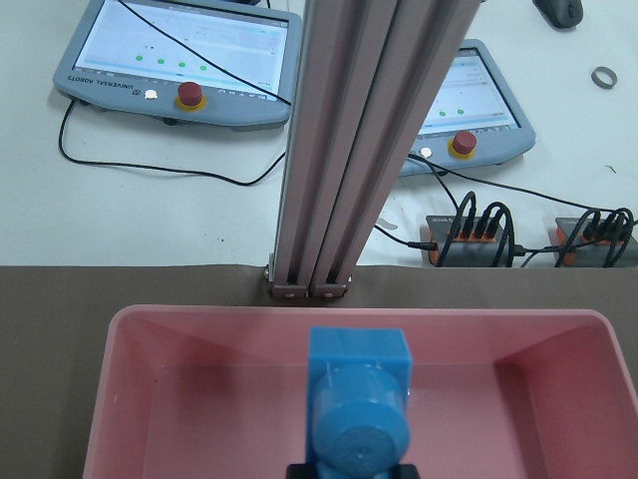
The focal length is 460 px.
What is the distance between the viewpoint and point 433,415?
36.6cm

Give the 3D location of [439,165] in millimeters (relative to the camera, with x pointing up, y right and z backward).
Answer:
(99, 153, -595)

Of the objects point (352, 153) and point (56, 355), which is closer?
point (352, 153)

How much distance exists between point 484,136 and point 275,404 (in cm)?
46.0

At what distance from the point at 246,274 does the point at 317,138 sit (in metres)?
0.194

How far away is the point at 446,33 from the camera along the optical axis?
0.591 ft

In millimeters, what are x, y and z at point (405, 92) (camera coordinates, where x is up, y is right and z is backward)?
(68, 39, -211)

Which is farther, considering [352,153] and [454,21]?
[352,153]

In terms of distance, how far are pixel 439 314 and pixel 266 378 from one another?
14.7cm

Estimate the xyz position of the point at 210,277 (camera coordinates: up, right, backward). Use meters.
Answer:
(-0.030, -0.092, -0.393)

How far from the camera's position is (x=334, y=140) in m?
0.228

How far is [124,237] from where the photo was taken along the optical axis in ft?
1.708

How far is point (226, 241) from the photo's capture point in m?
0.536

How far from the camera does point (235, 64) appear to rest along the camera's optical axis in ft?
2.064

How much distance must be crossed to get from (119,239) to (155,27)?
32.2cm

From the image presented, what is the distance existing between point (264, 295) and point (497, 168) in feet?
1.375

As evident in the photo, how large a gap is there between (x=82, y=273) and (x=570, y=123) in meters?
0.708

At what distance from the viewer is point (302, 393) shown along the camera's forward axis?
36.0 cm

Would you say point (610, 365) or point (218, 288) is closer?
point (610, 365)

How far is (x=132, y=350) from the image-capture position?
294mm

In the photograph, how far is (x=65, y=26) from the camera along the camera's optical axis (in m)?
0.662

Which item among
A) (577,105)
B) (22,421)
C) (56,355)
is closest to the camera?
(22,421)

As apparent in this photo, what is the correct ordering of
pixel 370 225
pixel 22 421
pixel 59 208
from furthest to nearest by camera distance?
pixel 59 208
pixel 22 421
pixel 370 225
